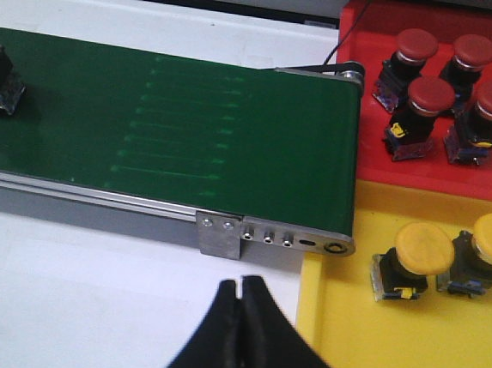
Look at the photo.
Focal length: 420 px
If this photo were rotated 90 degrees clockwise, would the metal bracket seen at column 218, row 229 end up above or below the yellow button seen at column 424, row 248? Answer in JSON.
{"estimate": "above"}
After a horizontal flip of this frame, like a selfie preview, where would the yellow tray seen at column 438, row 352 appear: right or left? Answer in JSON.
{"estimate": "left"}
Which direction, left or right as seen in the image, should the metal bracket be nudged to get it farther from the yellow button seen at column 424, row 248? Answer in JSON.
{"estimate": "left"}
